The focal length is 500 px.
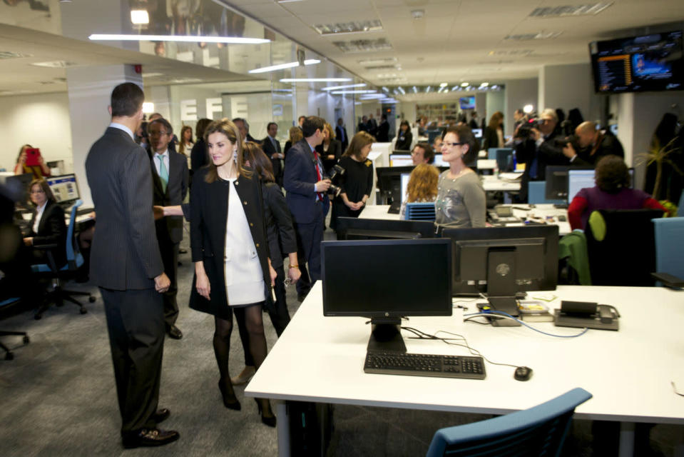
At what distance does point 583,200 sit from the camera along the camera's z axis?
392 centimetres

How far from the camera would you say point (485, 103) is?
27.5m

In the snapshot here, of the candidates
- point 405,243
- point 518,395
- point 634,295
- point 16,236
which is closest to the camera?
point 518,395

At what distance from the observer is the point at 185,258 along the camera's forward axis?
266 inches

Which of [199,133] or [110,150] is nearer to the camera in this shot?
[110,150]

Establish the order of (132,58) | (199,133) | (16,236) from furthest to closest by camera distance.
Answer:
(132,58)
(199,133)
(16,236)

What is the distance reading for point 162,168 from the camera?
4078 millimetres

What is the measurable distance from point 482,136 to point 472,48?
16.4 ft

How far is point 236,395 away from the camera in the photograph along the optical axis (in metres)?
3.14

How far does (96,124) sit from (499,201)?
6560 millimetres

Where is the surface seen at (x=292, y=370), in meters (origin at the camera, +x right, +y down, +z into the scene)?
(-0.19, 0.55, 1.96)

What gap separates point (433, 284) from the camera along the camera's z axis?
215 cm

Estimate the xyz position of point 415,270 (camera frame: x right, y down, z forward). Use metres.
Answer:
(0.31, 0.18, 2.13)

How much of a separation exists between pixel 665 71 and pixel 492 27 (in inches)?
107

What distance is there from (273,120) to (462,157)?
18.1 ft

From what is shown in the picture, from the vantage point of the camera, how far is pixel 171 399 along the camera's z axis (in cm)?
312

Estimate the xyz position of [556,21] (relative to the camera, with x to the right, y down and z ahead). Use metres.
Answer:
(3.33, -3.21, 7.84)

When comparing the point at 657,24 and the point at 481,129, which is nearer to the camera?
the point at 657,24

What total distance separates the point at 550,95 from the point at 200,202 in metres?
14.0

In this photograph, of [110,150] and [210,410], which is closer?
[110,150]

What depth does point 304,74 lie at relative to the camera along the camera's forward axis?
9.62m

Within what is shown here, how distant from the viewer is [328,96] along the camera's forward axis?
41.4 feet

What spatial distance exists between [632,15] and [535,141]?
259 centimetres
